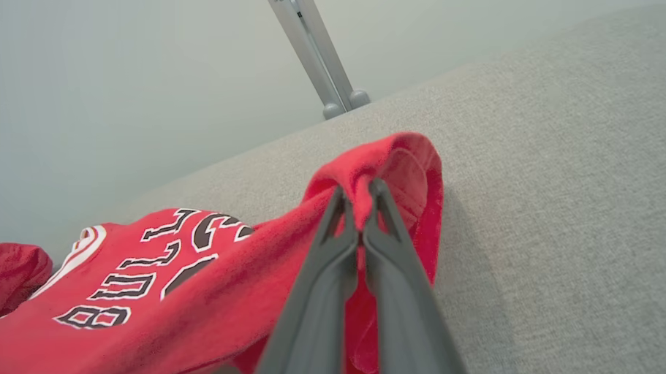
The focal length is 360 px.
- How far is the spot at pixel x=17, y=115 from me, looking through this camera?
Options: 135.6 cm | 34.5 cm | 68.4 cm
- 68.4 cm
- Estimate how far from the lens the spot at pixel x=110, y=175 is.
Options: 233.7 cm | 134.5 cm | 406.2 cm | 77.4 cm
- 77.4 cm
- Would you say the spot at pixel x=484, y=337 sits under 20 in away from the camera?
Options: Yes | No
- Yes
